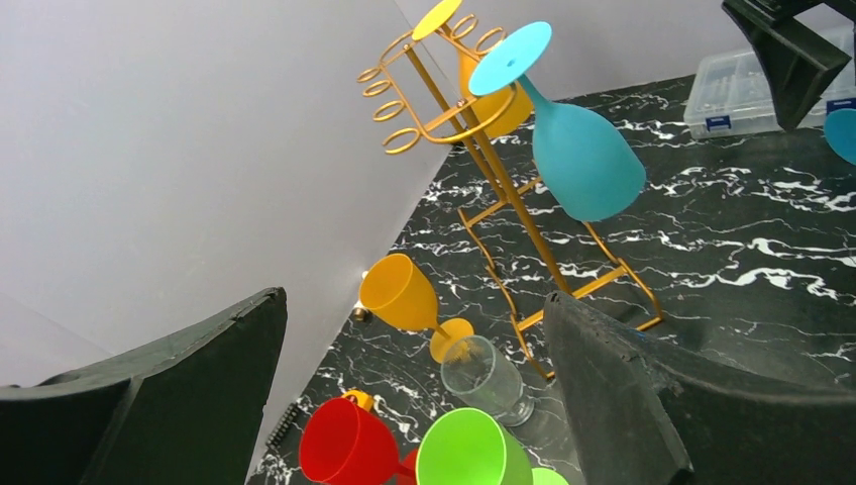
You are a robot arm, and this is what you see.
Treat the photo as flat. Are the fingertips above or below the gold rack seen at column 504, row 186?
below
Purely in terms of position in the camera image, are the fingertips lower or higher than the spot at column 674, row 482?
higher
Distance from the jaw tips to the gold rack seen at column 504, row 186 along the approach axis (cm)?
approx. 22.0 centimeters
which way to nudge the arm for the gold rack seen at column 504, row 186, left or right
right
